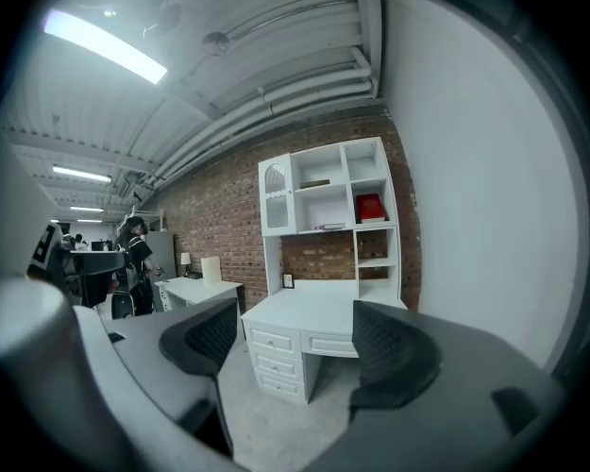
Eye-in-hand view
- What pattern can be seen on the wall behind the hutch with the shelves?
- It has a brick pattern of rows of reddish-brown bricks.
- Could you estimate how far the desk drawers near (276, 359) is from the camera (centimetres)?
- around 74.5 centimetres
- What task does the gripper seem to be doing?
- No clear task; it's facing a desk, holding nothing visible
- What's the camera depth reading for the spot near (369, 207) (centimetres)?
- around 98.6 centimetres
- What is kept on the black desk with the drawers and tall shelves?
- The desk with drawers and tall shelves is white, not black, and a small framed item stands on it.
